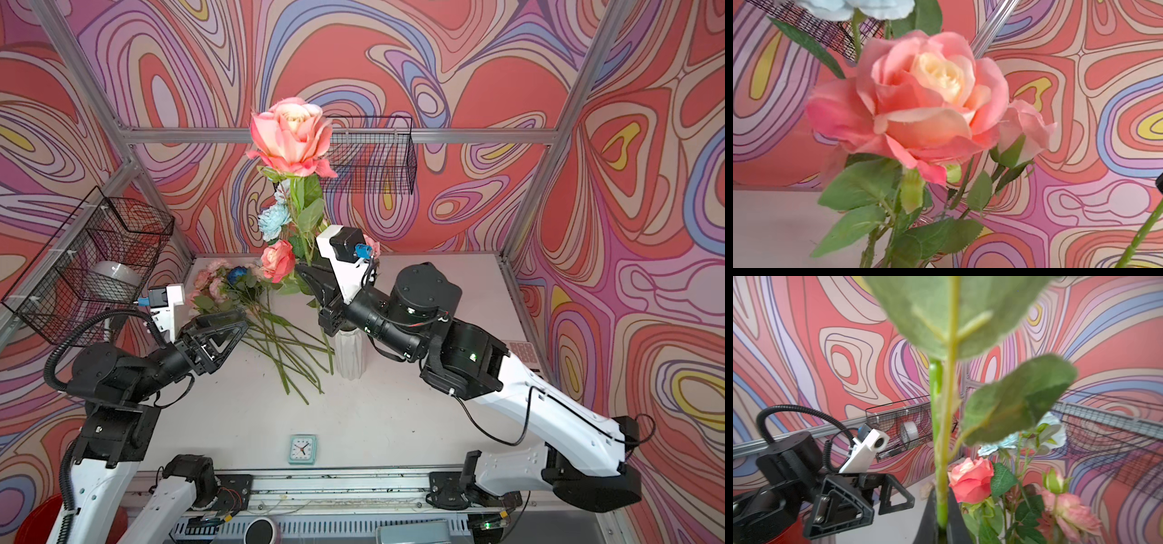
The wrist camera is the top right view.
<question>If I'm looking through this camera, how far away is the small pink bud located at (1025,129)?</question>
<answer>284 mm from the camera.</answer>
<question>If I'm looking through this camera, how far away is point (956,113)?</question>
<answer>140 mm from the camera.</answer>
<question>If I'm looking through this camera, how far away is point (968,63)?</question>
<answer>168 mm from the camera.</answer>
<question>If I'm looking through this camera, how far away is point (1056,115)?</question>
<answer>838 mm from the camera.</answer>
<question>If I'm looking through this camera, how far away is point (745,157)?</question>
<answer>727 mm from the camera.</answer>
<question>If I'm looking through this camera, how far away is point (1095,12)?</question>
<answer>838 mm from the camera.</answer>
